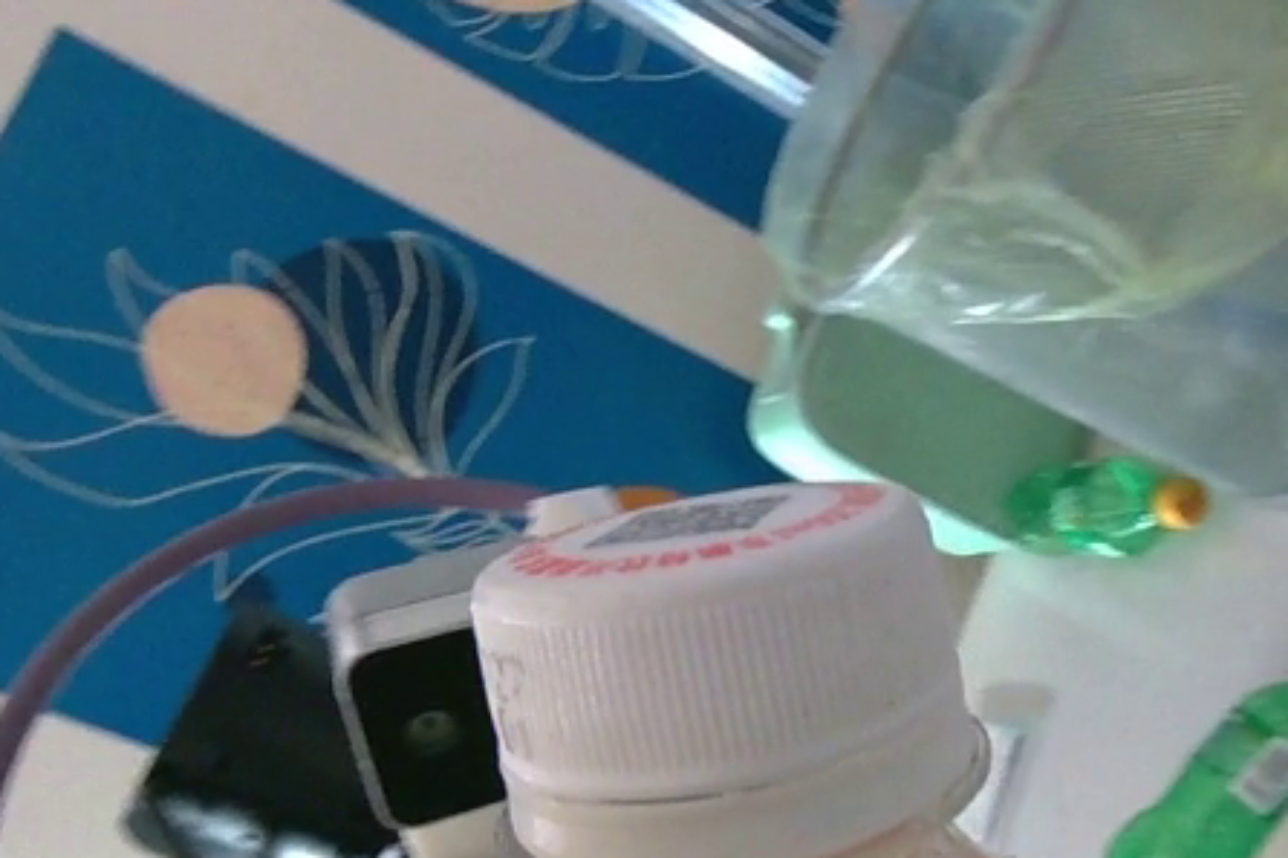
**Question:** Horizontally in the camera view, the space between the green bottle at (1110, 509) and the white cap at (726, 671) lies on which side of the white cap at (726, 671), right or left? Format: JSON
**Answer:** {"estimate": "right"}

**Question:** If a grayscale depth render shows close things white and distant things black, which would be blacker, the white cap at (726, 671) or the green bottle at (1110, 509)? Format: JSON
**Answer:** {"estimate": "the green bottle"}

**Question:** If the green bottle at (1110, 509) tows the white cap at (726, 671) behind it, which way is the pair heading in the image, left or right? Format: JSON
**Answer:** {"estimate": "right"}

